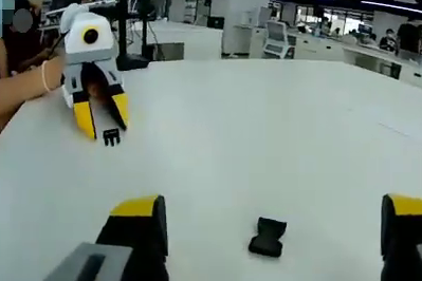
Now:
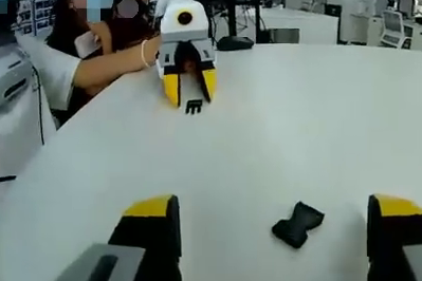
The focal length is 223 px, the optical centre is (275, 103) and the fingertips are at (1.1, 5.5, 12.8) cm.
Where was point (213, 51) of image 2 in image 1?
[118, 72]
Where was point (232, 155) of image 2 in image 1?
[170, 186]
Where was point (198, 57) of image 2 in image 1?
[105, 80]
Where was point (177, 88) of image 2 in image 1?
[90, 117]
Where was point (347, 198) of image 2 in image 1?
[298, 208]
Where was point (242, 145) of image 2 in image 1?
[176, 173]
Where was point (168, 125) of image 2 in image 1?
[89, 159]
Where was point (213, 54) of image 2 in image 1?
[119, 76]
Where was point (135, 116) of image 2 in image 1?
[52, 152]
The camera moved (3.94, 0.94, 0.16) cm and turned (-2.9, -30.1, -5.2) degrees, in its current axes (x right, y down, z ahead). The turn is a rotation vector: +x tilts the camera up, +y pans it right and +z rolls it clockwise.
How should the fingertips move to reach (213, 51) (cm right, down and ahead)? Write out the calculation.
In image 1: (118, 72)
Lens distortion: too large to triangulate
Estimated depth ~ 32.9 cm
Right of the camera ~ -9.7 cm
Down from the camera ~ -8.1 cm
From the fingertips = (right, down, depth) - fingertips = (-9.7, -8.1, 32.9) - (1.1, 5.5, 12.8) = (-10.8, -13.6, 20.1) cm
Between the fingers? no
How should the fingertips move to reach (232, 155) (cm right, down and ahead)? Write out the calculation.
In image 1: (170, 186)
Lens distortion: too large to triangulate
Estimated depth ~ 18.7 cm
Right of the camera ~ -3.8 cm
Down from the camera ~ 4.5 cm
From the fingertips = (right, down, depth) - fingertips = (-3.8, 4.5, 18.7) - (1.1, 5.5, 12.8) = (-4.9, -1.0, 5.9) cm
Between the fingers? no
